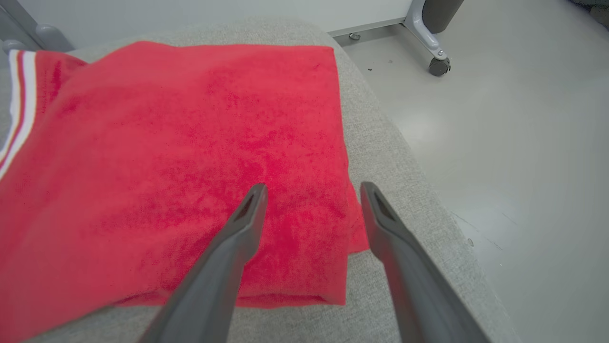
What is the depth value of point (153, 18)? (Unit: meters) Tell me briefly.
0.498m.
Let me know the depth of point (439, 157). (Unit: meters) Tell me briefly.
0.604m or so.
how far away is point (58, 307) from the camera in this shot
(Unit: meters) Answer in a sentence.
It's roughly 0.104m from the lens.
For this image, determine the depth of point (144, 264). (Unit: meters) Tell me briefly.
Approximately 0.115m.
